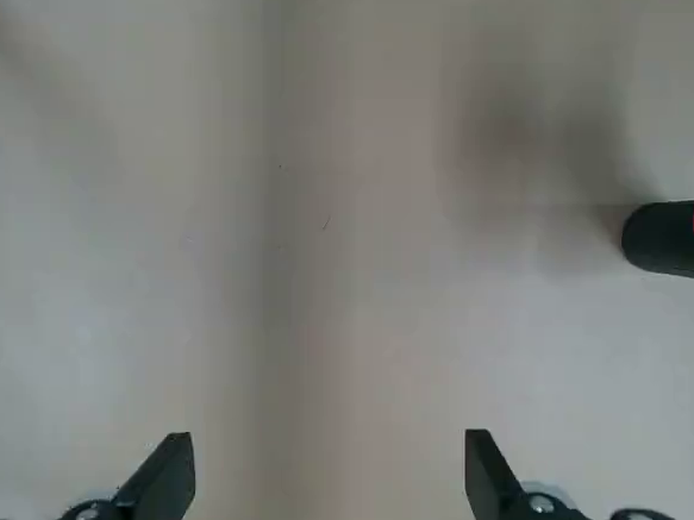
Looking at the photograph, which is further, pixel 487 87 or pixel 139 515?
pixel 487 87

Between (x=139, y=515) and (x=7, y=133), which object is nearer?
(x=139, y=515)

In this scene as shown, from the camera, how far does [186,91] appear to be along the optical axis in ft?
2.052

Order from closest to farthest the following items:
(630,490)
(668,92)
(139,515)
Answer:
(139,515) → (668,92) → (630,490)

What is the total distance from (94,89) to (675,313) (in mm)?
858

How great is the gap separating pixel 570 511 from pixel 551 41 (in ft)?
2.162

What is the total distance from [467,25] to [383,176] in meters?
0.226

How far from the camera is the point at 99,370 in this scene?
65.8 centimetres

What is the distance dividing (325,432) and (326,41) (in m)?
0.540

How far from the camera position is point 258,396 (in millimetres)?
656

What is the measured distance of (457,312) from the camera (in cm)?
63.9

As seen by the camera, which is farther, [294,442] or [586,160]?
[294,442]

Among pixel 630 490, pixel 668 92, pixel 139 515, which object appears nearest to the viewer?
pixel 139 515

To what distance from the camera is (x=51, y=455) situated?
0.669m

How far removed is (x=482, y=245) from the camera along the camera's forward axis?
0.631 meters

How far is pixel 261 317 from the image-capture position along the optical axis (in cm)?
64.7

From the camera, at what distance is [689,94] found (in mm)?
609

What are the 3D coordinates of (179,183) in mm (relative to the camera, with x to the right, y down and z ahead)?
(-228, -104, 635)

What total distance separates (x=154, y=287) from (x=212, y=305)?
8.5 centimetres

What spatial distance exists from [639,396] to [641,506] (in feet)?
0.551

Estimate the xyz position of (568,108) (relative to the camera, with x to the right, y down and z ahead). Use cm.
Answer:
(29.8, -20.3, 61.4)

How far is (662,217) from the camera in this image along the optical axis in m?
0.541

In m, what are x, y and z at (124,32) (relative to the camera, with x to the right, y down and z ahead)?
(-0.295, -0.301, 0.622)
